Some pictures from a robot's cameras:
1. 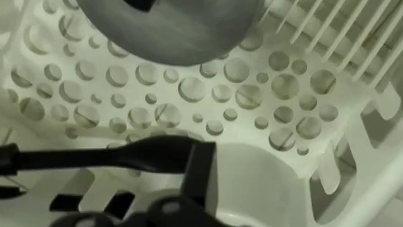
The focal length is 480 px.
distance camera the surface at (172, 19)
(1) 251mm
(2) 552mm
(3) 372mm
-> 3
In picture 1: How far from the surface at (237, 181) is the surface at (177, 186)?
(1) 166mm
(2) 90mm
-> 2
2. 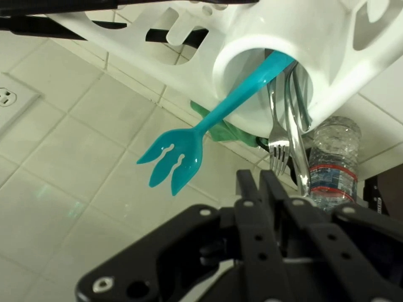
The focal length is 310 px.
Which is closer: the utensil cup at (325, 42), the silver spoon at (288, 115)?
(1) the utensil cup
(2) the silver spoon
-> 1
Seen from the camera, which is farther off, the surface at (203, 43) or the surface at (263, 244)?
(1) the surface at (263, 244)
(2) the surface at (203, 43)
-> 2
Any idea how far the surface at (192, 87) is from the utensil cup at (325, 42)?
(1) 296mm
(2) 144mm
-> 2
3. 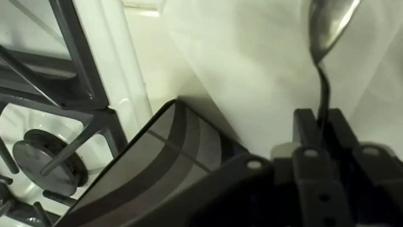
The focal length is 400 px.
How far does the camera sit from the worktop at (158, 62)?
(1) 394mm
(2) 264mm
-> 2
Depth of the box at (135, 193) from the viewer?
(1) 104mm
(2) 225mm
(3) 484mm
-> 2
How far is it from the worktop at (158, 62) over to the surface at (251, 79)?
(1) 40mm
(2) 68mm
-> 2
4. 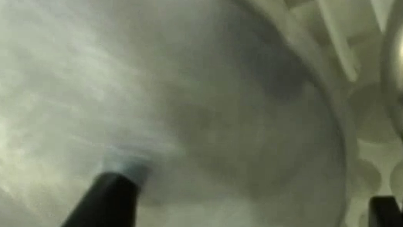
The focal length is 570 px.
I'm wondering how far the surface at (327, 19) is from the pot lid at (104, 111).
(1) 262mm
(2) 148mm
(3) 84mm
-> 3
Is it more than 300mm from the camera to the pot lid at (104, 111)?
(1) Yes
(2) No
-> 2
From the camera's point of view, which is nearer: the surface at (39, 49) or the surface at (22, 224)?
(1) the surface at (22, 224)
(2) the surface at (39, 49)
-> 2
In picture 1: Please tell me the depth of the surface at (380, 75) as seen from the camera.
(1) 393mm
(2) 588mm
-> 1
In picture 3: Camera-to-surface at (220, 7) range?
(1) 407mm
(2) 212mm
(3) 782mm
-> 2
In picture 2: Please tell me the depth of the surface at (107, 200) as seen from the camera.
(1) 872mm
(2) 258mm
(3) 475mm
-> 3
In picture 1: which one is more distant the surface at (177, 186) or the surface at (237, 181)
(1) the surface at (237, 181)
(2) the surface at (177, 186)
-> 2
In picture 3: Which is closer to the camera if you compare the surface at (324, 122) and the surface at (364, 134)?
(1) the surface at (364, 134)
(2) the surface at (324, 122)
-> 2
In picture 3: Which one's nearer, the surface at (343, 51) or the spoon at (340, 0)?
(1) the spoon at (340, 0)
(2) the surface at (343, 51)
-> 1
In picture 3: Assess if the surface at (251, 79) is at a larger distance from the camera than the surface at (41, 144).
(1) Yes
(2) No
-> 2
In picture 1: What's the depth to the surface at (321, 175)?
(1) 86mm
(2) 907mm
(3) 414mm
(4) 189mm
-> 3
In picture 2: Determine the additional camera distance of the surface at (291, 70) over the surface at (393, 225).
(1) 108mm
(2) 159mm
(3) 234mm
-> 3
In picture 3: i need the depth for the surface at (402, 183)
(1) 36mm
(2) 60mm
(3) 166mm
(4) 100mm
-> 4
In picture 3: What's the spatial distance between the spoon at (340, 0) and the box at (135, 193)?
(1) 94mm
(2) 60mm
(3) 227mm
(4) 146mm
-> 4
